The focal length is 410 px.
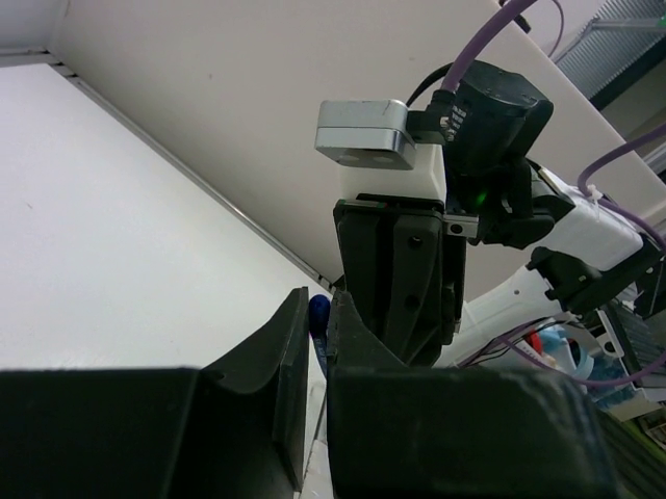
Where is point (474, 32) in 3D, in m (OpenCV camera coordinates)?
(0.218, -0.345, 0.642)

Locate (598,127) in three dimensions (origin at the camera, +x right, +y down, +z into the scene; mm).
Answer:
(424, -199, 653)

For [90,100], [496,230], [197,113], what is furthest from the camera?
[197,113]

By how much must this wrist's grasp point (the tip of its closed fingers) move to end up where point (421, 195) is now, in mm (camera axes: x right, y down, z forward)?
(52, -48, 70)

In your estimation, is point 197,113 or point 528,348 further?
point 528,348

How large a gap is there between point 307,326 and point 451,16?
674 mm

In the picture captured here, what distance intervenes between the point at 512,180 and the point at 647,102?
3512mm

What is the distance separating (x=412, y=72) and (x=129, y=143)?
50.6 centimetres

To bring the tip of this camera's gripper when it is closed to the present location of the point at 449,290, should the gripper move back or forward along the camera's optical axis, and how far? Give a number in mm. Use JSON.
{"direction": "forward", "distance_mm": 91}

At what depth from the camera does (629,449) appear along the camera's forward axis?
3.089 metres

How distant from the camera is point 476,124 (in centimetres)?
24.0

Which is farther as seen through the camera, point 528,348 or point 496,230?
point 528,348

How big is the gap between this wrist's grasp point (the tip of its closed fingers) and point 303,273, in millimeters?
670

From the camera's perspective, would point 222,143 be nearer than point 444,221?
No

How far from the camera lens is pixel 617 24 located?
1.598m

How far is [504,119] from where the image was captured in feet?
0.775

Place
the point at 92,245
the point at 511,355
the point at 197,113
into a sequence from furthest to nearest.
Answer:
the point at 511,355
the point at 197,113
the point at 92,245

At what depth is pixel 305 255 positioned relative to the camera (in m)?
0.924

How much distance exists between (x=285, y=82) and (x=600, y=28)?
166.3 cm

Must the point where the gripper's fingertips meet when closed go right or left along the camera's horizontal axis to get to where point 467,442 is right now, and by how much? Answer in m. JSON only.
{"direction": "right", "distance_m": 0.017}

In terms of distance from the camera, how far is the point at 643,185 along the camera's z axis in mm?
689

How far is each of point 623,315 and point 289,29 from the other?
30.05 inches

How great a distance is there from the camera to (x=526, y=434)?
0.031 m

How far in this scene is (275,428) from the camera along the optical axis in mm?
63

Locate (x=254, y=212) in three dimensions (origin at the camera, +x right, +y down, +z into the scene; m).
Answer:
(-0.180, -0.082, 0.889)

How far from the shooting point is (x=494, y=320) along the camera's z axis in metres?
0.533

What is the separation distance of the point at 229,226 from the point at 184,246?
124 mm
